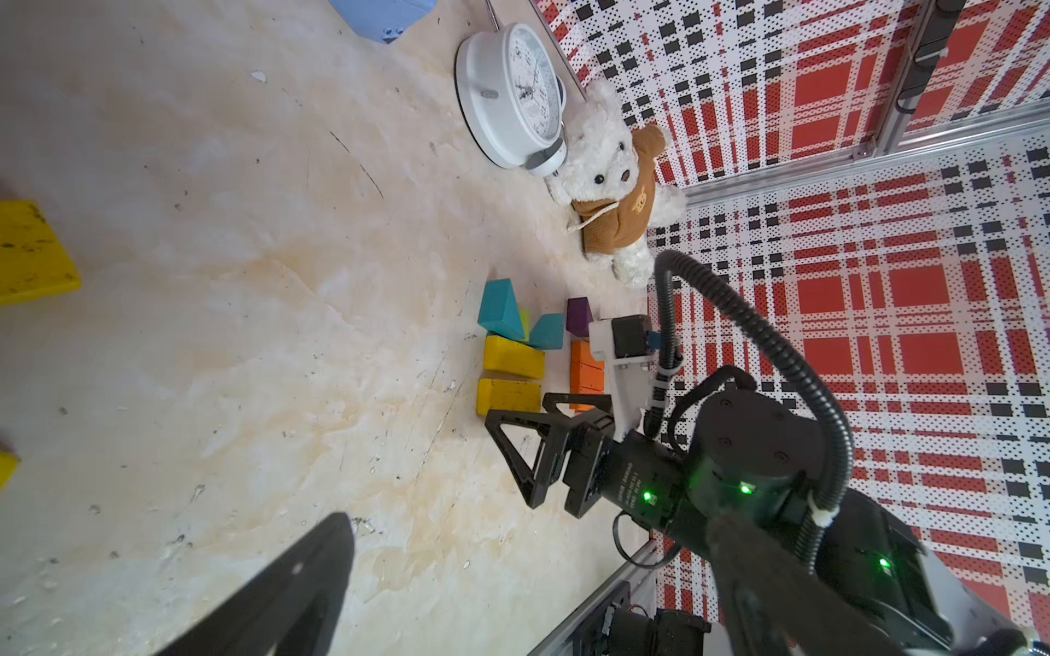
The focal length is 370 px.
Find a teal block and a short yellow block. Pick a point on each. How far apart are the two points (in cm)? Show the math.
Teal block: pixel (497, 317), depth ≈ 33.4 cm
Short yellow block: pixel (515, 358), depth ≈ 36.8 cm
Gap in the image plane ≈ 4.0 cm
Depth gap = 36.8 − 33.4 = 3.4 cm
Distance = √(gap in the image plane² + depth gap²) = √(4.0² + 3.4²) = 5.2 cm
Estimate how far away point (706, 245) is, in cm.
86.9
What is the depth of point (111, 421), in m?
0.15
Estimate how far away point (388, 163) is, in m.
0.27
